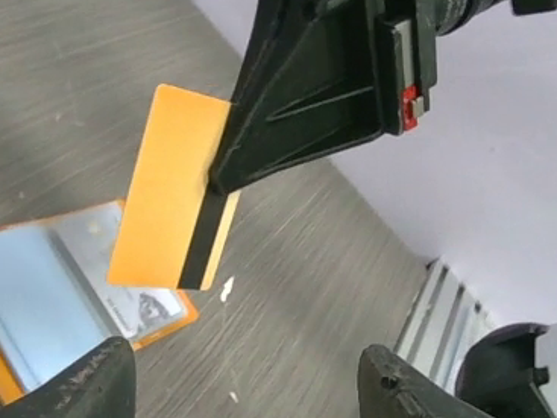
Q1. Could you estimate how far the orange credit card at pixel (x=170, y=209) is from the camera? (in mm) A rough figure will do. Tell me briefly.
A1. It's 274 mm away.

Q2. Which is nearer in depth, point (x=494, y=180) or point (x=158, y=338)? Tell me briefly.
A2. Point (x=158, y=338) sits closer.

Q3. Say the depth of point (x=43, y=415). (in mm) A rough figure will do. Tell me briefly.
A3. Approximately 93 mm.

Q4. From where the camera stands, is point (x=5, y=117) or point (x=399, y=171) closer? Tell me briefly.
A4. Pretty sure it's point (x=5, y=117).

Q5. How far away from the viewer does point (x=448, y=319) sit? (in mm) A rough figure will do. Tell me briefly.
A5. Approximately 709 mm.

